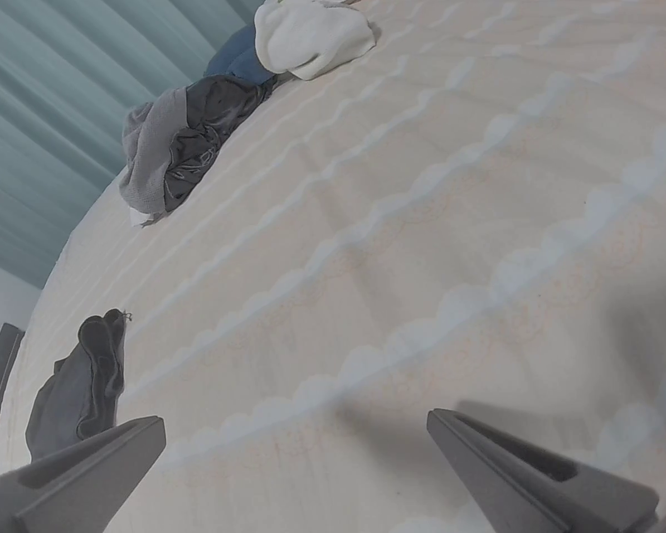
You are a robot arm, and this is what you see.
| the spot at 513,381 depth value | 100 millimeters |
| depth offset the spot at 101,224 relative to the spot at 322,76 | 402 millimeters |
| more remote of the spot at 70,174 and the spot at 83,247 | The spot at 70,174 |
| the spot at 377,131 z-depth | 221 millimeters |
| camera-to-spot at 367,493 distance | 104 millimeters |
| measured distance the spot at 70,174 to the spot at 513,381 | 2204 millimeters |
